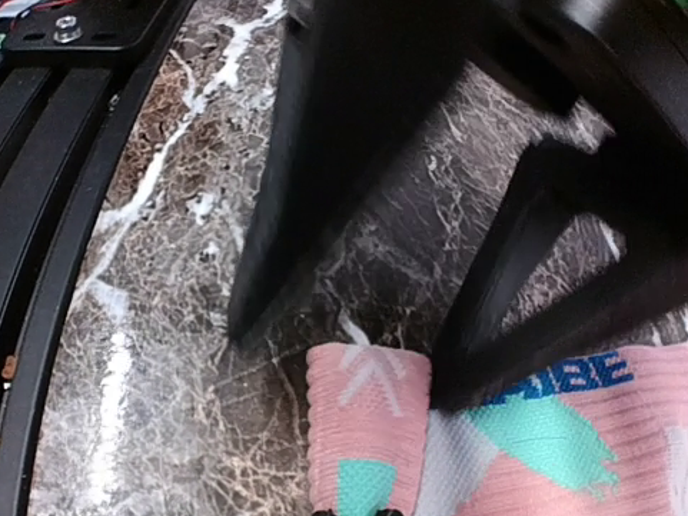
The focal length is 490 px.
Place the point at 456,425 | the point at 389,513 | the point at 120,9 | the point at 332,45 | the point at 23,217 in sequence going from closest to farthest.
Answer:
the point at 332,45 < the point at 389,513 < the point at 456,425 < the point at 23,217 < the point at 120,9

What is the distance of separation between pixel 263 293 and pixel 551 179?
7.6 centimetres

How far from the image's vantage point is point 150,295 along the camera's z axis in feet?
0.41

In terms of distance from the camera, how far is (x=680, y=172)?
69 millimetres

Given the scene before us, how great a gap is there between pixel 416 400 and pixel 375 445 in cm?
1.6

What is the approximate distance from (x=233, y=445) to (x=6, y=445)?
5.8 centimetres

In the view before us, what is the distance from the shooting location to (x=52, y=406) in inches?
4.03

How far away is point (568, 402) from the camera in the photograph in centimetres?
11.7

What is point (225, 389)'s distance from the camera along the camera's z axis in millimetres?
116

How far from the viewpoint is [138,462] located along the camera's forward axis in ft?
0.33

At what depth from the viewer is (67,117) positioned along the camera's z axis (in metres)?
0.16

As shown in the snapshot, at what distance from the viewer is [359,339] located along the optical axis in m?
0.13

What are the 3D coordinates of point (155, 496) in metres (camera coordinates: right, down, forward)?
(-0.043, 0.054, 0.097)

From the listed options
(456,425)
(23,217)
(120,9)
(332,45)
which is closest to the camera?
(332,45)

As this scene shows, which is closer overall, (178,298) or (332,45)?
(332,45)

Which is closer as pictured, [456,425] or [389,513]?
[389,513]

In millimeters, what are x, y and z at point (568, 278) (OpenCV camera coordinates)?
(80, 7, 162)

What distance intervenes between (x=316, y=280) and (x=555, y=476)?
0.276 ft

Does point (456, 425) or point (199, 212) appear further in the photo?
point (199, 212)

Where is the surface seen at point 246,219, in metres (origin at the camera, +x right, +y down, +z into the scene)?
(-0.030, -0.012, 0.148)

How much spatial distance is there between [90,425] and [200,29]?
0.604 feet

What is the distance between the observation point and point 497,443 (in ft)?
0.36

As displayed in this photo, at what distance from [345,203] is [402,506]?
6.7 centimetres
